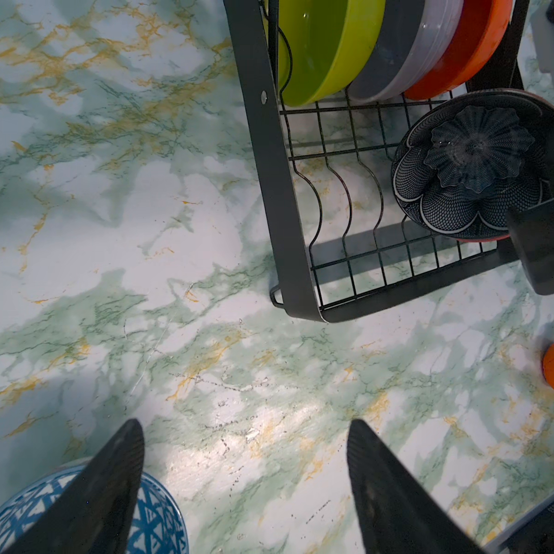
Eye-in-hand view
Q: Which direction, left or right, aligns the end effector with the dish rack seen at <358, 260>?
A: right
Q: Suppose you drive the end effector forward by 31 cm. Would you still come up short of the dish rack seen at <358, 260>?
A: nope
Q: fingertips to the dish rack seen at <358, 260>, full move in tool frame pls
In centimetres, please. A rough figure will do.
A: 12 to the right / 5 down / 22 forward
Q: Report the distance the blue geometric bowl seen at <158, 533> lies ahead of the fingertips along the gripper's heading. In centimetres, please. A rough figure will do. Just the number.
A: 3
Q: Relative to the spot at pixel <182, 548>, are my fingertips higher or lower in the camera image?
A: higher
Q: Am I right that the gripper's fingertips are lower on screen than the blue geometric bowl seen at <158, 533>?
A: nope
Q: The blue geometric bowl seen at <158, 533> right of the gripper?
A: nope
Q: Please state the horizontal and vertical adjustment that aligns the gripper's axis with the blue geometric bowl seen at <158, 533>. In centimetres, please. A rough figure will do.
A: 5 to the left / 13 down
